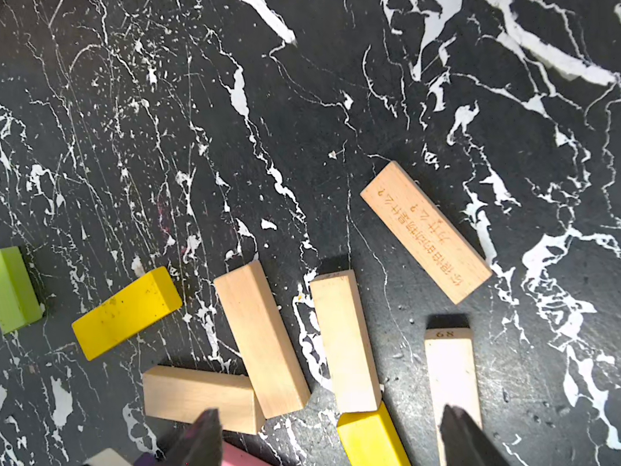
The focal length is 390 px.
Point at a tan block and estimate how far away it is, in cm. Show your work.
Position in the image: (458, 268)
Opposite edges: (376, 177), (475, 288)
Size in the image = sqrt((475 - 376)**2 + (288 - 177)**2) = 149 px
Actual size ~ 7.5 cm
Distance = focal length * actual size / size in the image = 390 * 7.5 / 149 = 19.6 cm
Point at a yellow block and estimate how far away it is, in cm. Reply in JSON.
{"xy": [369, 437], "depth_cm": 22.6}
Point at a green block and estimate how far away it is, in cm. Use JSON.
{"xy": [18, 309], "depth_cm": 30.9}
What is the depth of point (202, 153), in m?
0.262
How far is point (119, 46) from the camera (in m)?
0.275
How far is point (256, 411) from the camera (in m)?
0.251
